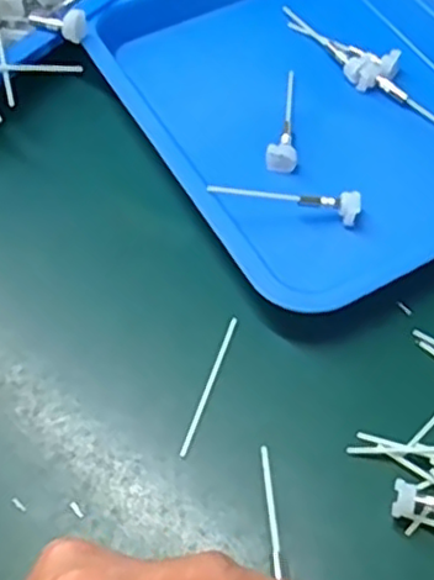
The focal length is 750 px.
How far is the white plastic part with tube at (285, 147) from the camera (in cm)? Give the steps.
Endpoints: (289, 71), (288, 173)
Actual size ≈ 6.5 cm
Apparent size = sqrt((289 - 288)^2 + (173 - 71)^2) = 102 px
Depth = focal length * actual size / apparent size = 750 * 6.5 / 102 = 47.8 cm
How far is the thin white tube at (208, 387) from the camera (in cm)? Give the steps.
Endpoints: (235, 317), (181, 458)
Actual size ≈ 7.7 cm
Apparent size = sqrt((235 - 181)^2 + (458 - 317)^2) = 151 px
Depth = focal length * actual size / apparent size = 750 * 7.7 / 151 = 38.2 cm
